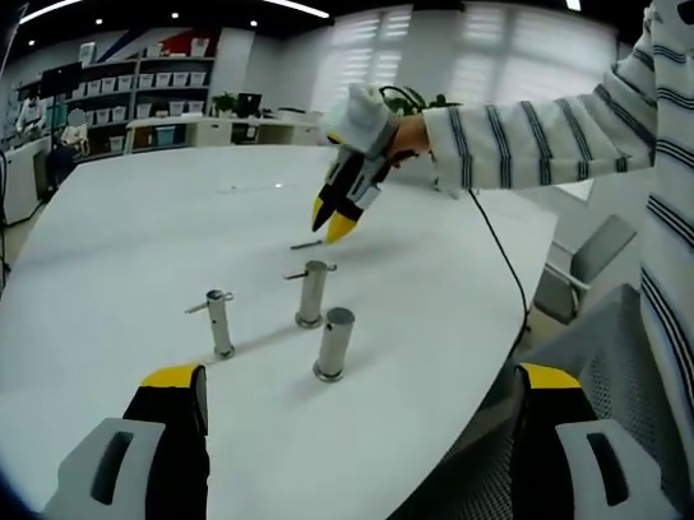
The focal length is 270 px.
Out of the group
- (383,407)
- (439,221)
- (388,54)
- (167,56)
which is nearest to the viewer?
(383,407)

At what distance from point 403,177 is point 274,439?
3.214 ft

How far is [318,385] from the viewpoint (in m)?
0.201

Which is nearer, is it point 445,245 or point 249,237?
point 249,237

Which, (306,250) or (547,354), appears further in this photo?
(306,250)

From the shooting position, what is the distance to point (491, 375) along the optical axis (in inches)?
9.17

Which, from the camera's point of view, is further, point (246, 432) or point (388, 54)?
point (388, 54)

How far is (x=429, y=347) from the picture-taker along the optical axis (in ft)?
0.849

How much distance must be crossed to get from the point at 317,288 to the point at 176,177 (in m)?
0.564

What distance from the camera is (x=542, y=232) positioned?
84.8 cm

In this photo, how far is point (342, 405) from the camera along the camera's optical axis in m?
0.187

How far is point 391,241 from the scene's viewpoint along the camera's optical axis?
461mm

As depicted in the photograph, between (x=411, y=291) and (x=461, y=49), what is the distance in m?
2.914

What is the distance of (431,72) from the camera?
2.280 meters

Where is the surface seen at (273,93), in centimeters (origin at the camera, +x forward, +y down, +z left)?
(456.4, -333.5, 150.5)

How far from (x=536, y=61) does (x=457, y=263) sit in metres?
2.531

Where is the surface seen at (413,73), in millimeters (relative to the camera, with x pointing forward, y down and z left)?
(2435, -2088, -737)

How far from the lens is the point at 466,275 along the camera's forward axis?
408 millimetres

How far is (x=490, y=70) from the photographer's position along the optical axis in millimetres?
1826

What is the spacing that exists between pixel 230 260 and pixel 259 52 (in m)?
5.878

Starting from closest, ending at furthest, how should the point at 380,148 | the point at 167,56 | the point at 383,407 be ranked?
the point at 383,407
the point at 380,148
the point at 167,56

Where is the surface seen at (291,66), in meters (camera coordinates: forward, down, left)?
(4.014, -3.572, 1.062)

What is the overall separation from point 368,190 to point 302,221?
0.603 feet
